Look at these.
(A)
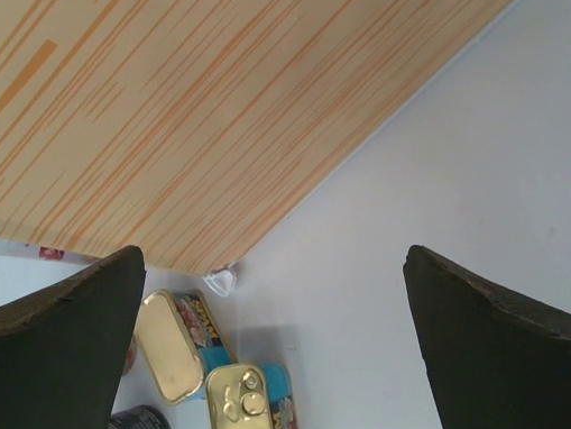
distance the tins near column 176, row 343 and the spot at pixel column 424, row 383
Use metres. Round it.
0.20 metres

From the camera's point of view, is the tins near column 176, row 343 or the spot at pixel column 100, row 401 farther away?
the tins near column 176, row 343

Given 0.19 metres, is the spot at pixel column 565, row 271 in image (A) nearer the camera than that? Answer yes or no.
no

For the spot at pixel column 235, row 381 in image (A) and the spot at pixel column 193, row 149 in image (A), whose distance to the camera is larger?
the spot at pixel column 235, row 381 in image (A)

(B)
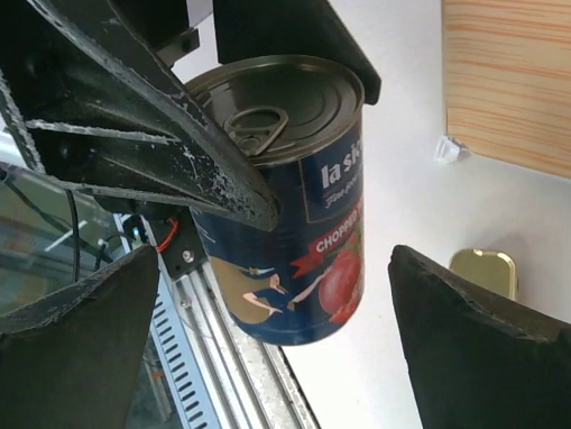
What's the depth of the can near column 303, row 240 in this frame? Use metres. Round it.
0.15 metres

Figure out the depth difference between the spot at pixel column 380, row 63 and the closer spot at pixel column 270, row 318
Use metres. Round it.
0.32 metres

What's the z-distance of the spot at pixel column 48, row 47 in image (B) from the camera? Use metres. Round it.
0.12 metres

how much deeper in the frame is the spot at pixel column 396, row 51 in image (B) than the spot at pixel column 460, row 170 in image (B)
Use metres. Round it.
0.07 metres

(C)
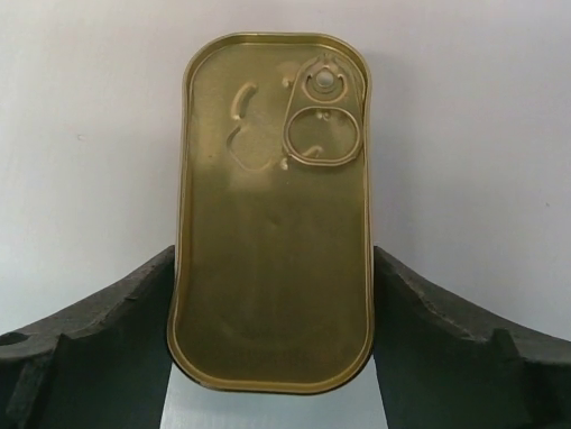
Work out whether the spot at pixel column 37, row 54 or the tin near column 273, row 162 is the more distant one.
the spot at pixel column 37, row 54

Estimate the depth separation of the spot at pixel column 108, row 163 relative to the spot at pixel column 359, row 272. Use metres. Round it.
0.06 metres

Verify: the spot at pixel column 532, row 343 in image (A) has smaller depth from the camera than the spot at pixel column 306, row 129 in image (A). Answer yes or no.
yes

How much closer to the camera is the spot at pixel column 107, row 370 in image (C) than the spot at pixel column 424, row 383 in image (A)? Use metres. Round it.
0.25 metres

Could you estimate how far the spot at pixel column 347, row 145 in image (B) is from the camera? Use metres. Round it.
0.14 metres

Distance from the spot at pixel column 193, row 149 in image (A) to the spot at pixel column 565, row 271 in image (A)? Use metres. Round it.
0.27 metres

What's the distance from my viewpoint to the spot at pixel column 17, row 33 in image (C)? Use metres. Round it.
0.19 metres

